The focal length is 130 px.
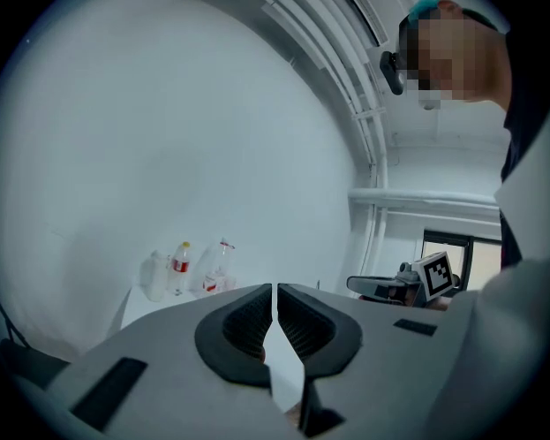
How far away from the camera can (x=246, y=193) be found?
70.9 cm

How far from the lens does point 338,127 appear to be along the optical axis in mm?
1531

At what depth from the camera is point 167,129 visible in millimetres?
397

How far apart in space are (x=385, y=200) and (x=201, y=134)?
2.175 m

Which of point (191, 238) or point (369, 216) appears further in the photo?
point (369, 216)

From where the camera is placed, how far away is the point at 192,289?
548 millimetres

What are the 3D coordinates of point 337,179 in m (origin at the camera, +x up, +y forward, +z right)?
(0.499, 1.532, 0.780)

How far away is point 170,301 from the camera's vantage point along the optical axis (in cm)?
40.8

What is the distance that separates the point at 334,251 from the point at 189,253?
1644 millimetres

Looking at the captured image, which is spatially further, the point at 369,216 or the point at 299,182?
the point at 369,216

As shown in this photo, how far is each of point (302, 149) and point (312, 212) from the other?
1.799 ft

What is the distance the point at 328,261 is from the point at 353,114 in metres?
1.865

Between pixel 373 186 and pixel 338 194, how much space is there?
82.9 centimetres

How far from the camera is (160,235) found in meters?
0.438

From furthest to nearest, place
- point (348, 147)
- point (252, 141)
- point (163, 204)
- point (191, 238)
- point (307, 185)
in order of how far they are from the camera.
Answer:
point (348, 147) > point (307, 185) > point (252, 141) > point (191, 238) > point (163, 204)

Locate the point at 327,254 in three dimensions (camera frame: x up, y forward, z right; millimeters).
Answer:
(-412, 1526, 640)

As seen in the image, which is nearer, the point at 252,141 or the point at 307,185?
the point at 252,141

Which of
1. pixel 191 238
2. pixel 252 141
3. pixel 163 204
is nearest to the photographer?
pixel 163 204

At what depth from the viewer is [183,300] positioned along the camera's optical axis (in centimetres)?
45.4

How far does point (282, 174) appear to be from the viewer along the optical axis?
885mm

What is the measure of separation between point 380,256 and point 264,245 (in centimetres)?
188.9

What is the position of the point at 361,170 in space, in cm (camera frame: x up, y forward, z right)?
(90.0, 208.4, 156.5)

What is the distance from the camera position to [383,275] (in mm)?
1566
